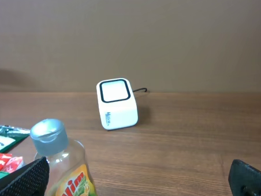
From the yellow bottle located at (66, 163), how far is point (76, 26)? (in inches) 20.5
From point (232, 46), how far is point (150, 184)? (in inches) 17.7
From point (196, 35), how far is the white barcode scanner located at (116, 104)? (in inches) 12.3
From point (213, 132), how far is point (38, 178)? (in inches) 15.6
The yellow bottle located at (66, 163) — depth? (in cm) 19.2
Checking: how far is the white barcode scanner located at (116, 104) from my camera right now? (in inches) 17.5
